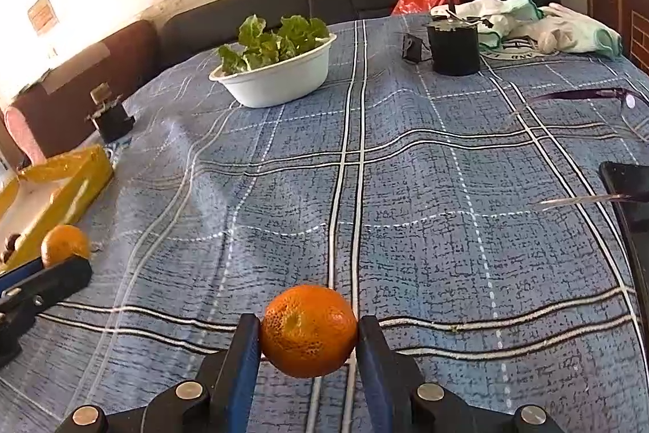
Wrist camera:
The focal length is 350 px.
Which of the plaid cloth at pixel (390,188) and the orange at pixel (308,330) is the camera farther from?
My answer is the plaid cloth.
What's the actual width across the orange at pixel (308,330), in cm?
3.2 cm
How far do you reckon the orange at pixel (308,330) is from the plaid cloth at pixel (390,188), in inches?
roughly 5.6 in
